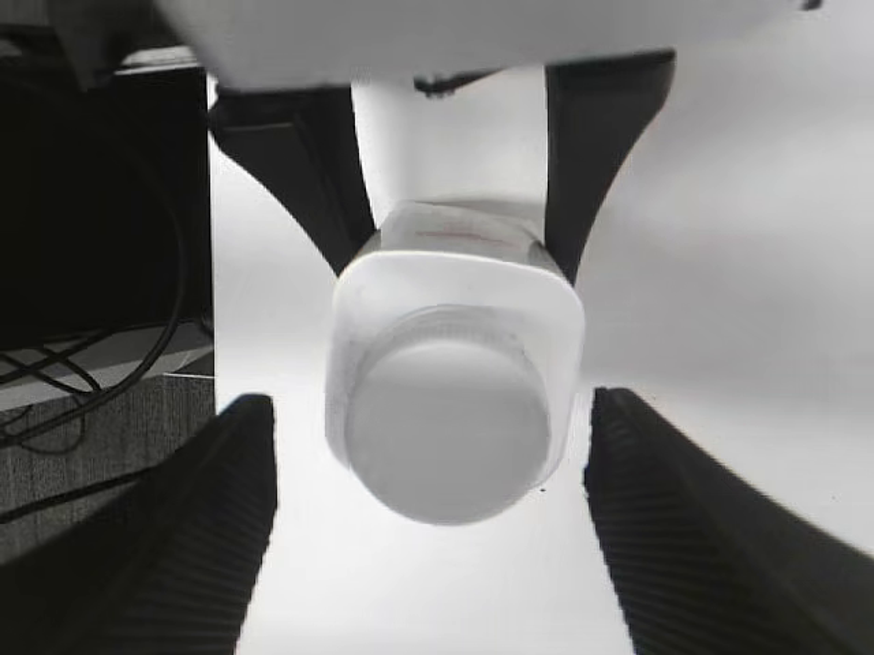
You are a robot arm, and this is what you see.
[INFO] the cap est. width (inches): 1.5
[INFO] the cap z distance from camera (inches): 4.8
